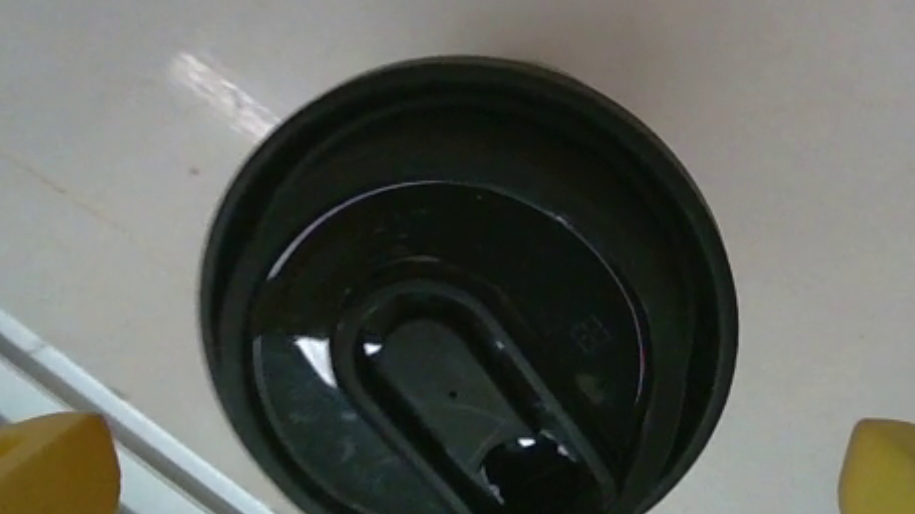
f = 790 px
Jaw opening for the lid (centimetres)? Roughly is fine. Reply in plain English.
Looks like 8 centimetres.
